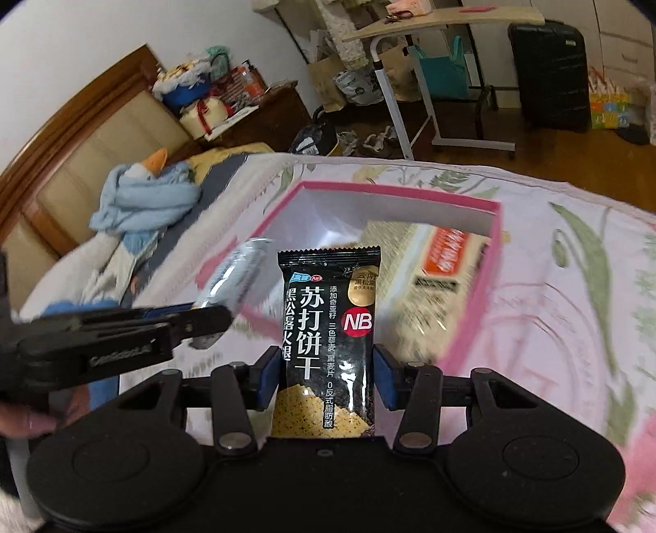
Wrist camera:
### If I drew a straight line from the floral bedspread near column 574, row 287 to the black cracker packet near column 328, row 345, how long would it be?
32.5 centimetres

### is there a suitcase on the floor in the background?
yes, there's a black one standing near the desk.

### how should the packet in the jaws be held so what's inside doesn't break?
gently, without squeezing hard

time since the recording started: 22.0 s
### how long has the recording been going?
22.0 s

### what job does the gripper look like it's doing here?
it seems to be moving packaged snacks into or out of a pink box on the bed.

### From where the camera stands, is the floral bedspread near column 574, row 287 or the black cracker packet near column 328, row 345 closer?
The black cracker packet

